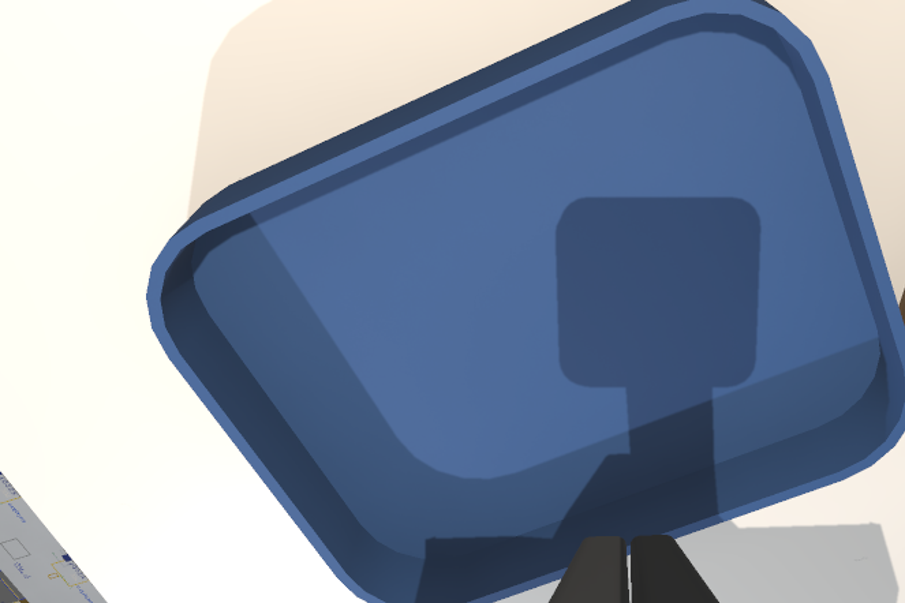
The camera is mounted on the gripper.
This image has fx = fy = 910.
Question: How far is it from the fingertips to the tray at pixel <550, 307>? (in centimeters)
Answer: Approximately 12.8 cm

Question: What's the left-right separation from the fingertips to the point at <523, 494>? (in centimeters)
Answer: Left: 2.8 cm

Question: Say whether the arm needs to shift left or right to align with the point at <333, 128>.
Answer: Left

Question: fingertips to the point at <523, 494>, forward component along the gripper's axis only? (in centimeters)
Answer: Approximately 13.1 cm

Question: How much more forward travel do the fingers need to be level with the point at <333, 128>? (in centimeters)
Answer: Approximately 12.4 cm

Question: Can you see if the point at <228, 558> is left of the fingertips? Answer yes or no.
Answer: Yes

